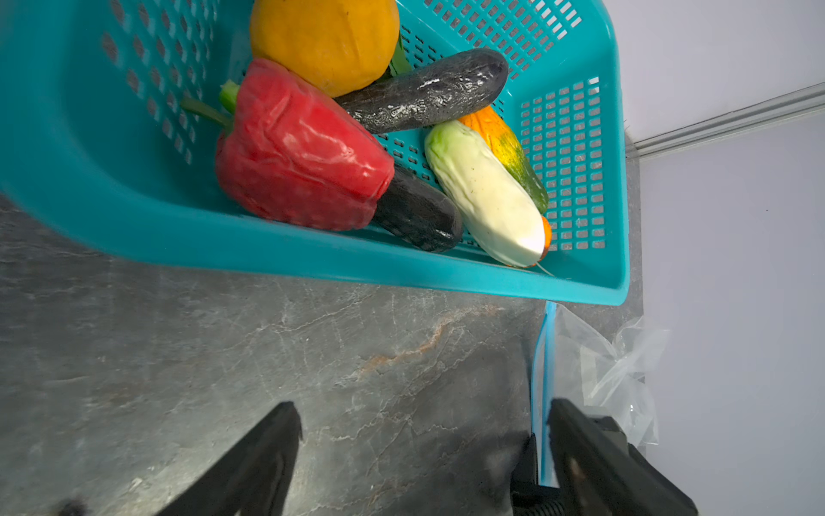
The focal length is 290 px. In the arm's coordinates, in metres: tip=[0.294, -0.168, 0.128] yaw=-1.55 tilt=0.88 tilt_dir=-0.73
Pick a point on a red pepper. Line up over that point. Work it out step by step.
Red pepper: at (305, 169)
Spot straight below the gripper: (298, 362)
Gap right in the picture ≈ -0.026 m (measured parallel to the ground, though from here the point appears right of the landing spot)
Gap up in the picture ≈ 0.086 m
Picture right, in the arm's axes = (cos(yaw), sin(yaw)) = (cos(-1.55), sin(-1.55)) = (0.021, -1.000)
Picture up, in the arm's axes = (-sin(yaw), cos(yaw)) = (1.000, 0.021)
Move = gap right × picture right + gap up × picture up = -0.026 × (0.021, -1.000) + 0.086 × (1.000, 0.021) = (0.085, 0.028) m
New position = tip + move = (0.294, -0.168) + (0.085, 0.028) = (0.379, -0.140) m
Length of the move = √(0.085² + 0.028²) = 0.089 m
Lined up already (within 0.02 m)? 0.089 ≥ 0.02, so no
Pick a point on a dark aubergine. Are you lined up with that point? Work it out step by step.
Dark aubergine: at (451, 88)
Spot straight below the gripper: (298, 362)
Gap right in the picture ≈ 0.077 m
Gap up in the picture ≈ 0.173 m
Picture right, in the arm's axes = (cos(yaw), sin(yaw)) = (cos(-1.55), sin(-1.55)) = (0.021, -1.000)
Picture up, in the arm's axes = (-sin(yaw), cos(yaw)) = (1.000, 0.021)
Move = gap right × picture right + gap up × picture up = 0.077 × (0.021, -1.000) + 0.173 × (1.000, 0.021) = (0.175, -0.073) m
New position = tip + move = (0.294, -0.168) + (0.175, -0.073) = (0.469, -0.241) m
Length of the move = √(0.175² + (-0.073)²) = 0.190 m
Lined up (within 0.02 m)? 0.190 ≥ 0.02, so no
